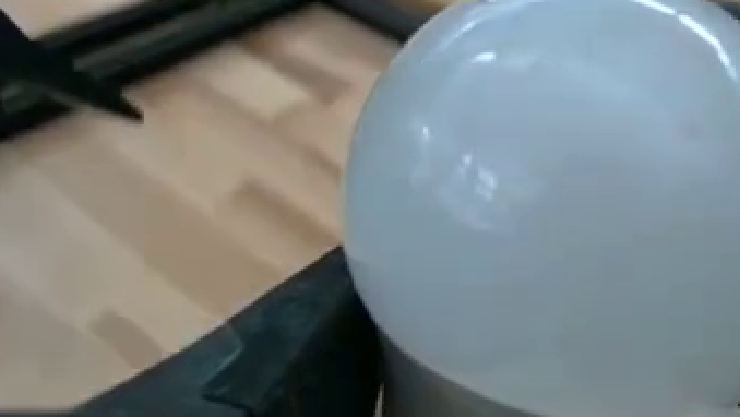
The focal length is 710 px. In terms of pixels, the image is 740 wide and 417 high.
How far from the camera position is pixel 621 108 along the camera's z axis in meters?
0.064

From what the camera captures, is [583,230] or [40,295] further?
[40,295]

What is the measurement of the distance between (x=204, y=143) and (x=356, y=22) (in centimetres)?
18.6

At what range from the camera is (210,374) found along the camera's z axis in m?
0.069

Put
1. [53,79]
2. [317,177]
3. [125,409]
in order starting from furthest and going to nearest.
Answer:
1. [317,177]
2. [53,79]
3. [125,409]

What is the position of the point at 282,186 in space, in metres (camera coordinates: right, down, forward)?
(-0.052, -0.014, 0.456)

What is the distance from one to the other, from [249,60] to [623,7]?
1.670ft

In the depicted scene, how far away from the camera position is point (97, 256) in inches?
16.37

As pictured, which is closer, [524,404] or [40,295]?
[524,404]

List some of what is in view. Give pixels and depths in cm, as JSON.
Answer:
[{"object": "lightbulb", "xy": [586, 195], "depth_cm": 6.5}]

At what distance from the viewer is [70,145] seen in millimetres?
483

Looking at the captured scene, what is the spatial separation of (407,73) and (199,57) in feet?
1.651

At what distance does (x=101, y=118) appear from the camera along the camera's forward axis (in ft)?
1.649

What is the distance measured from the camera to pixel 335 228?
0.432 m

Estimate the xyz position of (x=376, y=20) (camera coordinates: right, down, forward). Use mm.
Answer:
(7, -155, 581)

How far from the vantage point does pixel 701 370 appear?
64 millimetres

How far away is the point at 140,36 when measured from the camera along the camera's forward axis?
566 mm

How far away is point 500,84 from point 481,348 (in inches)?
1.04
